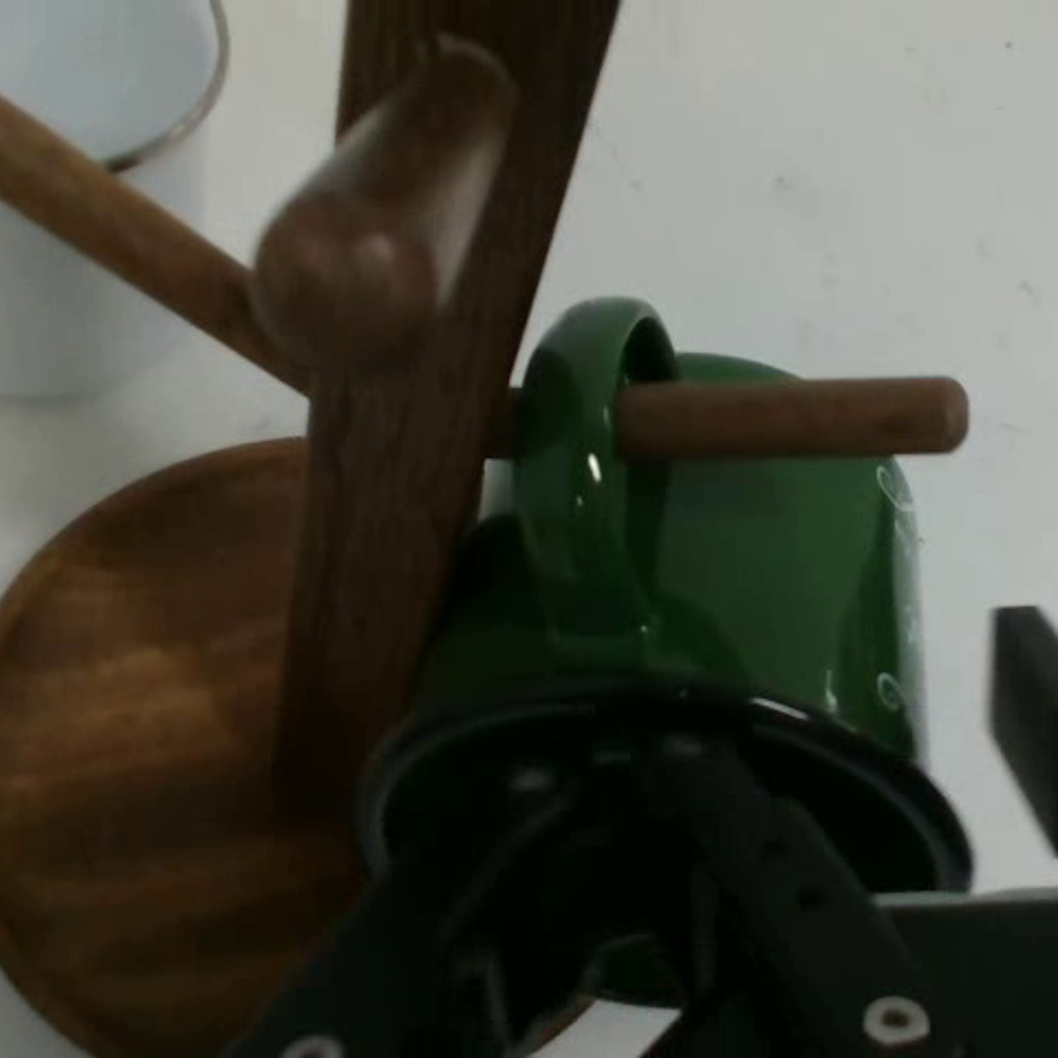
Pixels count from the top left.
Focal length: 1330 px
Is the x-value of the low peg larger than that of the white cup in the image?
yes
Reading the image from left to right, which do you come to first, the white cup or the low peg?
the white cup
If both were identical tools, which would look smaller to this wrist camera, the white cup or the green mug?
the white cup
Is the claim 'the low peg is nearer the camera than the white cup' false?
no
Does a tool sliding straight from the brown wooden mug tree to the green mug move toward the image's left edge?
no
If someone at the camera is told to take the rightmost of the two, which do they pick, the brown wooden mug tree or the green mug?
the green mug
